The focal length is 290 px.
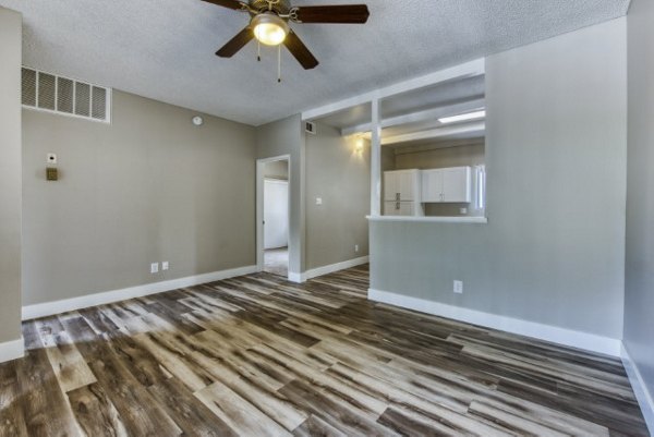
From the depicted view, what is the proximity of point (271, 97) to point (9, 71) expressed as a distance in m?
2.41

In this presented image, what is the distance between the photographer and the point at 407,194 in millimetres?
6520

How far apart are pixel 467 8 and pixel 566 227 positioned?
1940 mm

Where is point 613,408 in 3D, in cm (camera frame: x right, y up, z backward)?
(168, -112, -172)

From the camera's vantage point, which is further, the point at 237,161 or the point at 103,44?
the point at 237,161

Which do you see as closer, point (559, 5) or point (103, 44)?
point (559, 5)

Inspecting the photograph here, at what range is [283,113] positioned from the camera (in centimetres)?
458

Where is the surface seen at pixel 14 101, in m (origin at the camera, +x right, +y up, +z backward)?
(-2.43, 0.91, -2.28)

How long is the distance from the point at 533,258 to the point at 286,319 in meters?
2.45

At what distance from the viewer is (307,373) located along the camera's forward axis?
2092 mm

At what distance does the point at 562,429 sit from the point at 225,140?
4.98m

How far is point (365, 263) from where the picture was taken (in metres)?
6.07

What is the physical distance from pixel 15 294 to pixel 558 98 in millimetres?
4756

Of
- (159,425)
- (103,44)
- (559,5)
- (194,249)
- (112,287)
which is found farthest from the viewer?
(194,249)

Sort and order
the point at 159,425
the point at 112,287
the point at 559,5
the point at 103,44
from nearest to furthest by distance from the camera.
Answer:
the point at 159,425 < the point at 559,5 < the point at 103,44 < the point at 112,287

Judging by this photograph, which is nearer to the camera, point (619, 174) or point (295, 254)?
point (619, 174)

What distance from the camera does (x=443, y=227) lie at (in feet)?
10.4

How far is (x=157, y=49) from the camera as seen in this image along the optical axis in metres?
2.70

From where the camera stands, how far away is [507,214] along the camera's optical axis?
2.77 meters

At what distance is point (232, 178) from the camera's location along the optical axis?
4.90 metres

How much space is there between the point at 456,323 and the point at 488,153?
174 cm

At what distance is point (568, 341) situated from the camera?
96.9 inches

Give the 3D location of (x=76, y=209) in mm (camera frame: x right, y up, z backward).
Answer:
(-2872, 100, -3354)
